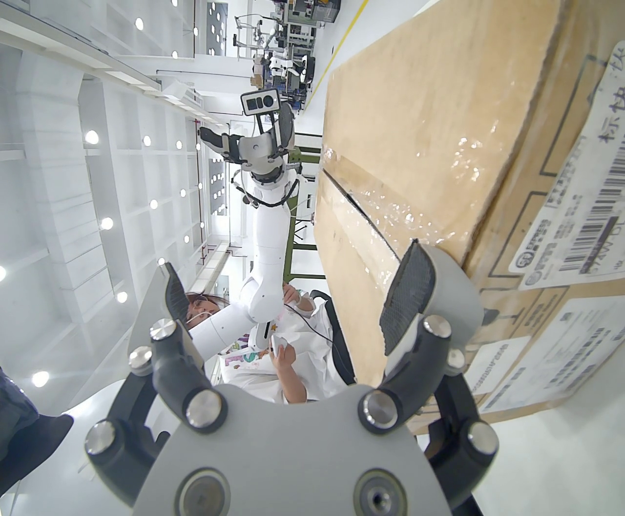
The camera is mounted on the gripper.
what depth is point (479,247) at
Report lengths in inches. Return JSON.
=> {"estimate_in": 2.9}
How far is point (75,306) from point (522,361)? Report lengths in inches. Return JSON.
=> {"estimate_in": 229.7}
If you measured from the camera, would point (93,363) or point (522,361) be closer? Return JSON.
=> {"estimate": "point (522,361)"}
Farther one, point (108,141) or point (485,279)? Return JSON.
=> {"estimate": "point (108,141)"}
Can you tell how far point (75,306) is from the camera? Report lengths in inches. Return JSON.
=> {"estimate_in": 156.8}
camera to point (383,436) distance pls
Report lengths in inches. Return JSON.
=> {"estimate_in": 2.1}
